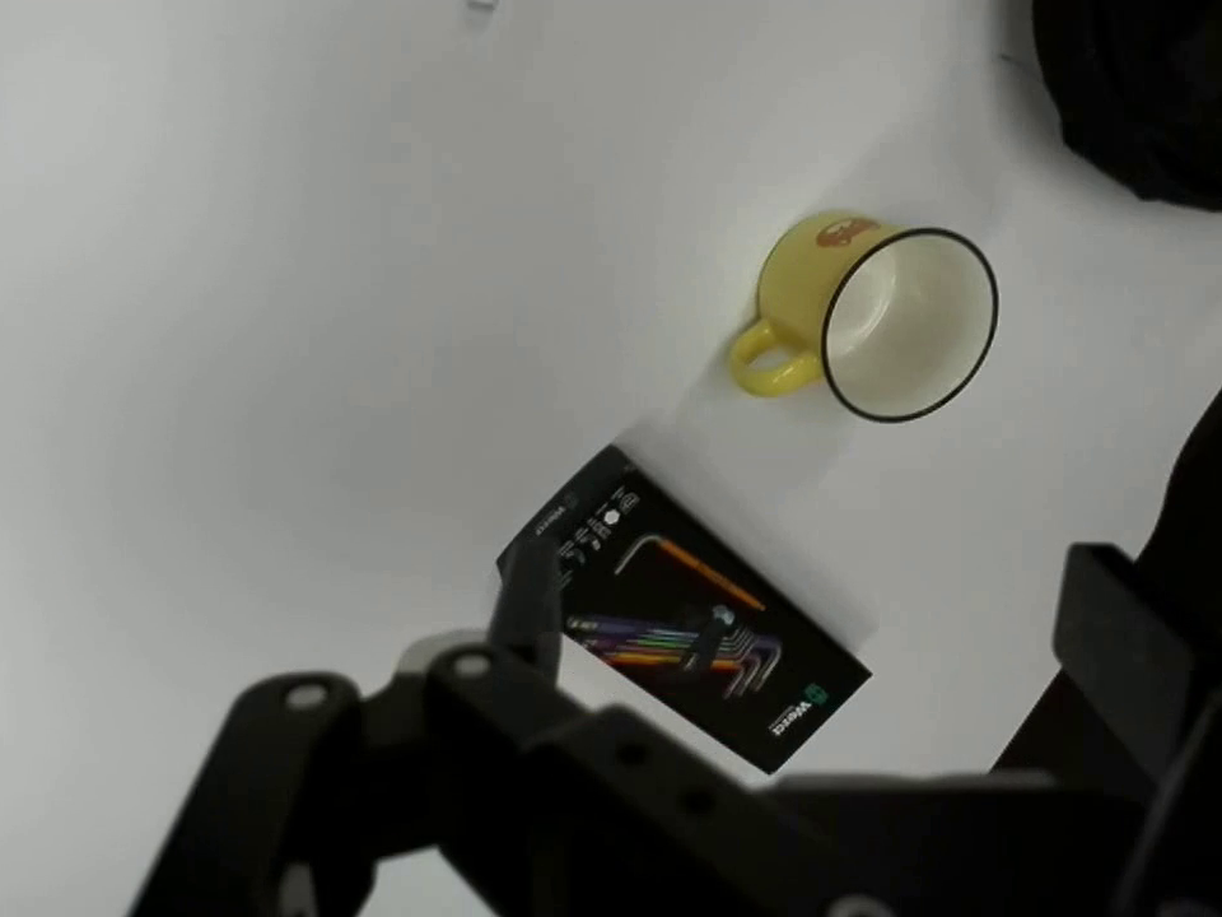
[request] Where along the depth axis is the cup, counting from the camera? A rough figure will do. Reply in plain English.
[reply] Measured from the camera, the cup is 53cm away.
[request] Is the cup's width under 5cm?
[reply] No
